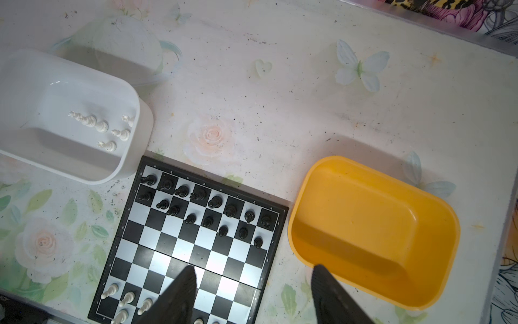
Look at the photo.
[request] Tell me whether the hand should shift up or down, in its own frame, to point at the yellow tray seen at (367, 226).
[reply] down
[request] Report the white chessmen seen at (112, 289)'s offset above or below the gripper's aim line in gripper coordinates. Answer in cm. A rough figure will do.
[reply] 22cm down
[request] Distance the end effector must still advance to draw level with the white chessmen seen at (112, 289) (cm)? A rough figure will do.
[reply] 14cm
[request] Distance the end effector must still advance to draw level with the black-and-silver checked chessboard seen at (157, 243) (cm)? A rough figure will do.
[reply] 17cm
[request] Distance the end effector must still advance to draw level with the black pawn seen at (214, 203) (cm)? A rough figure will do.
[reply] 20cm
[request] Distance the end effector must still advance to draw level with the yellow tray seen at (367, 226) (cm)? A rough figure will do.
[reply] 19cm
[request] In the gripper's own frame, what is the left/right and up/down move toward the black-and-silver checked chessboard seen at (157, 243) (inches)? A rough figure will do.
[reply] 7in to the left and 6in down
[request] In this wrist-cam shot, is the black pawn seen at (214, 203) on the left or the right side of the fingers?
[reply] left
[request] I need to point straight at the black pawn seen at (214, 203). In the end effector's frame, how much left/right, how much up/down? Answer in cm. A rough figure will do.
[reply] 7cm to the left and 10cm down
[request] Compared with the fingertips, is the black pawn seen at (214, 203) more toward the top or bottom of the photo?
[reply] top
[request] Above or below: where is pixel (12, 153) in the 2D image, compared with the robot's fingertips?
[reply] above
